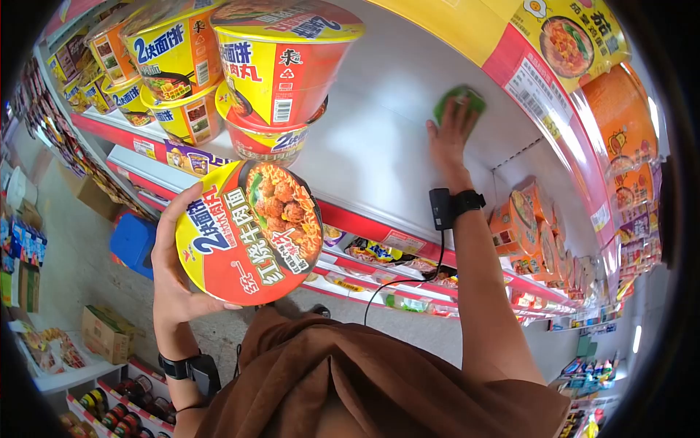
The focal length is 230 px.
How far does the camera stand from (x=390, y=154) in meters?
0.408

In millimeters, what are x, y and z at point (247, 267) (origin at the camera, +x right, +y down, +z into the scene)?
(-72, 46, 176)

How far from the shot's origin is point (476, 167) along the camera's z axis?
1.442 ft

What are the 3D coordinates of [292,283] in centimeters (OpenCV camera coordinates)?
(-3.5, 6.0, 18.1)

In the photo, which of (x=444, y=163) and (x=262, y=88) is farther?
(x=444, y=163)

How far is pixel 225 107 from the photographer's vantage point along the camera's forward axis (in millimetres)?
212

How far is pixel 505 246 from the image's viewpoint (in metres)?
0.333

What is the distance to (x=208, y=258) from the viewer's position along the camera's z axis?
17.0 centimetres

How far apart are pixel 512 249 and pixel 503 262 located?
127 mm

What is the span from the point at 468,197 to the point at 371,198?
0.174 meters

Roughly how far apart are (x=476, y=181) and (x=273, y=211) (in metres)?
0.463

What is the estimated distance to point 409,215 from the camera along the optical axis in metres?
0.363

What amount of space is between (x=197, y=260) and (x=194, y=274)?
13 mm

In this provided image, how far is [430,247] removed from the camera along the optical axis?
0.403 meters

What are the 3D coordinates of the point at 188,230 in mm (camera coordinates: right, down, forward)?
(-132, 16, 173)

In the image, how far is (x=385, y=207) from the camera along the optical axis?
361 millimetres

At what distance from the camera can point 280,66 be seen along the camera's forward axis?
0.139 meters

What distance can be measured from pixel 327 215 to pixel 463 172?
25.7 centimetres

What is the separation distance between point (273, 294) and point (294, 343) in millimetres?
51
